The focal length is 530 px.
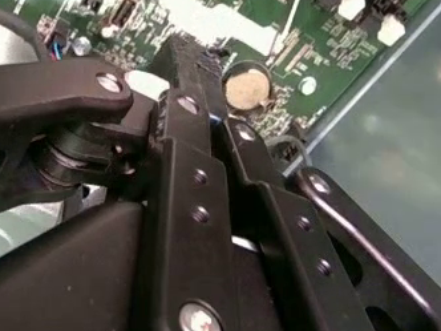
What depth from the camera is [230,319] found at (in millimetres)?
70

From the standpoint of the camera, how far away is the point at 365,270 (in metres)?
0.112

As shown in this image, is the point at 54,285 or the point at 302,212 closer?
the point at 54,285

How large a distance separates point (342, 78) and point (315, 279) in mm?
168

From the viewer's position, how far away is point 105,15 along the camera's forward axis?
204 mm

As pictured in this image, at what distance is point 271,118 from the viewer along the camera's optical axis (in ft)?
0.814

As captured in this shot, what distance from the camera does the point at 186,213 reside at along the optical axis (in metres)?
0.083

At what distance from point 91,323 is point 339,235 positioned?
0.064 meters

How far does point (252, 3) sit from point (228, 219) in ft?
0.476

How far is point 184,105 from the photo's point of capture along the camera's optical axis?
12.4 cm

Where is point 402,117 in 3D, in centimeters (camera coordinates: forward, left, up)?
(21.0, -6.9, 1.9)

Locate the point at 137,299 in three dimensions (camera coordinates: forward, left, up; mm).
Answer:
(70, 11, -17)

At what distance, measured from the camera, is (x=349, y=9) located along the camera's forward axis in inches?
7.86

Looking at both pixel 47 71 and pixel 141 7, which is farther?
pixel 141 7

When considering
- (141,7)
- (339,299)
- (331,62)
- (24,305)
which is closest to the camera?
(24,305)

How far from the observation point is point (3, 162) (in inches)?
3.59

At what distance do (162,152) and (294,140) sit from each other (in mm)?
146

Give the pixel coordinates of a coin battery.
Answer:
[249, 87]
